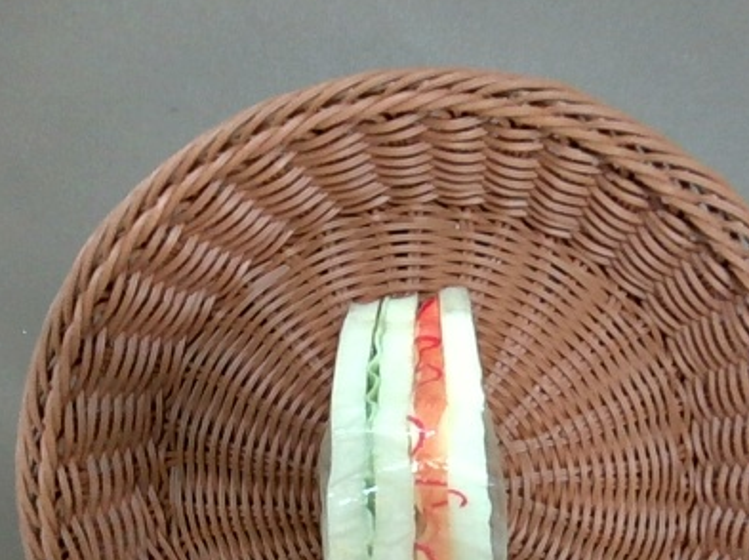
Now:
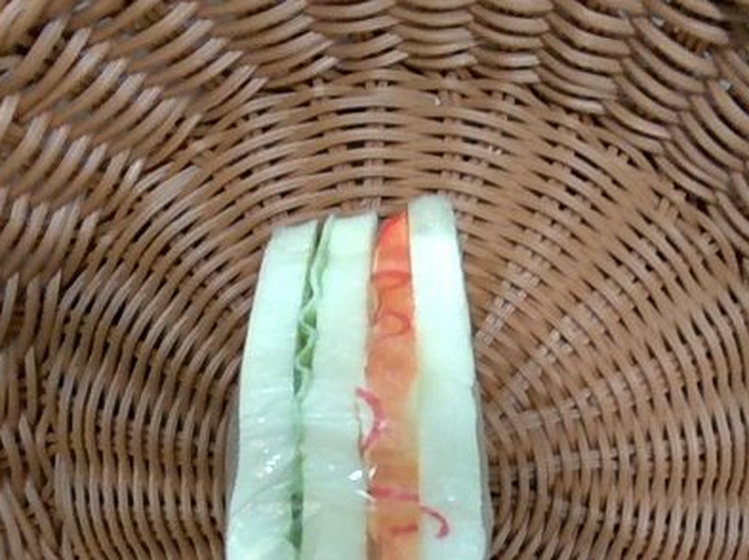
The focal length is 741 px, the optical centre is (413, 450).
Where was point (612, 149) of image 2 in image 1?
[577, 261]
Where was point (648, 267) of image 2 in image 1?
[601, 342]
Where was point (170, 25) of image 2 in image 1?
[285, 180]
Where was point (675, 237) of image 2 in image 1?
[619, 322]
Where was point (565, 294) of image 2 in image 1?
[543, 360]
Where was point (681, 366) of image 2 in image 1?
[623, 411]
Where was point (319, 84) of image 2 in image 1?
[376, 213]
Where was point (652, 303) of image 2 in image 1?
[604, 367]
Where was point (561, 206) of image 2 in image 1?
[541, 300]
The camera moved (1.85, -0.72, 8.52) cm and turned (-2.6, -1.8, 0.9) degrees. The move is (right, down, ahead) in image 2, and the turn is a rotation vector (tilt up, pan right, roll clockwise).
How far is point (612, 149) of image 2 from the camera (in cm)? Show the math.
In image 1: (577, 261)
Lens distortion: small
Corrected for the turn = (577, 261) rotated by (2.6, 1.8, -0.9) degrees = (601, 220)
Parallax in y = 220 - 149 = 71 px
Pixels from centre = 220 - 450 = -230 px
Depth = (focal length * move down - pixels from centre * move ahead) / parallax = (741 * (-0.72) - (-230) * 8.52) / 71 = (-533.52 - (-1959.6)) / 71 = 1426.08 / 71 = 20.1 cm
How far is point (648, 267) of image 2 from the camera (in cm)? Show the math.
In image 1: (601, 342)
Lens distortion: small
Corrected for the turn = (601, 342) rotated by (2.6, 1.8, -0.9) degrees = (626, 303)
Parallax in y = 303 - 267 = 36 px
Pixels from centre = 303 - 450 = -147 px
Depth = (focal length * move down - pixels from centre * move ahead) / parallax = (741 * (-0.72) - (-147) * 8.52) / 36 = (-533.52 - (-1252.44)) / 36 = 718.92 / 36 = 20.0 cm
